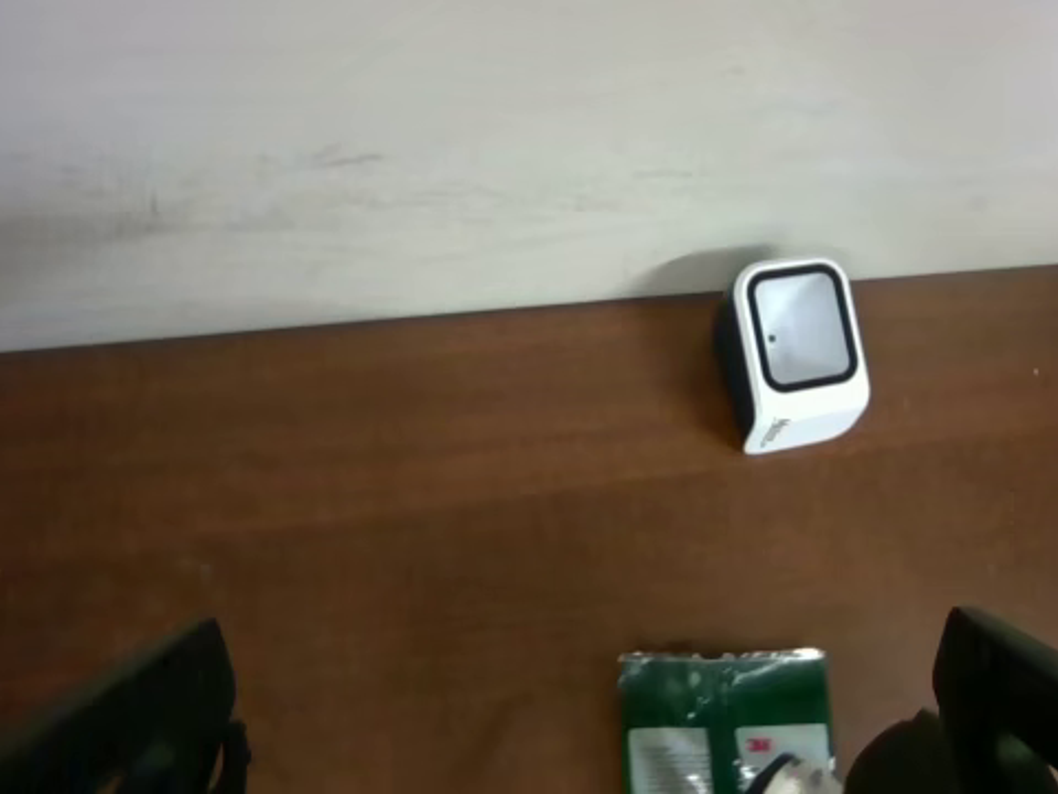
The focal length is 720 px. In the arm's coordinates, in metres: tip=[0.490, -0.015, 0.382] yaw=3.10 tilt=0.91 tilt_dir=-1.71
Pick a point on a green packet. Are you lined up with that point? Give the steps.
Green packet: at (730, 713)
Going straight down, the gripper lands at: (511, 723)
Gap right in the picture ~ 0.140 m
Gap up in the picture ~ 0.008 m
Picture right, in the arm's axes = (cos(yaw), sin(yaw)) = (cos(3.10), sin(3.10)) = (-0.999, 0.042)
Picture up, in the arm's axes = (-sin(yaw), cos(yaw)) = (-0.042, -0.999)
Move = gap right * picture right + gap up * picture up = 0.140 * (-0.999, 0.042) + 0.008 * (-0.042, -0.999) = (-0.140, -0.002) m
New position = tip + move = (0.490, -0.015) + (-0.140, -0.002) = (0.350, -0.017) m
Length of the move = sqrt((-0.140)**2 + (-0.002)**2) = 0.140 m
Lined up (within 0.02 m)? 0.140 >= 0.02, so no
